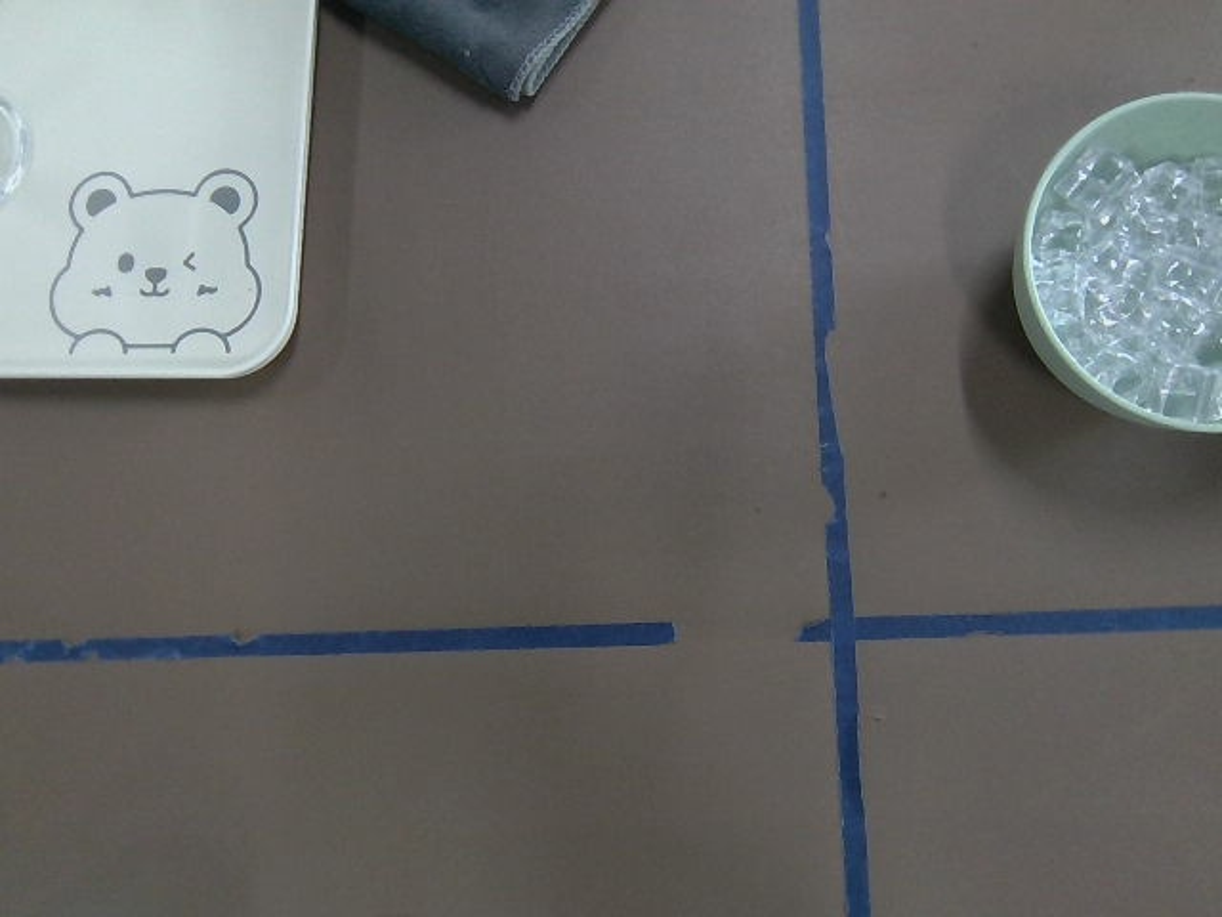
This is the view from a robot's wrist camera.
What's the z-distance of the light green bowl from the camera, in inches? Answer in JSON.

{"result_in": 13.9}

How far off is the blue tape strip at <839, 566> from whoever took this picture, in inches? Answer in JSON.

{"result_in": 15.1}

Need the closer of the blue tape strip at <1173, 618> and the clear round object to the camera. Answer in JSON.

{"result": "blue tape strip"}

